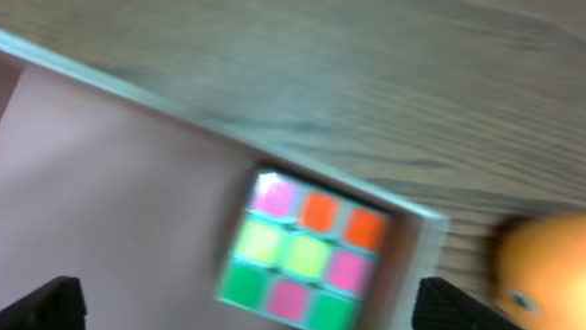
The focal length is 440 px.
The toy, when compared with the multicoloured puzzle cube located at (303, 256) in the photo, sits on the right.
The multicoloured puzzle cube located at (303, 256), when compared with the grey eye in the photo, sits on the left.
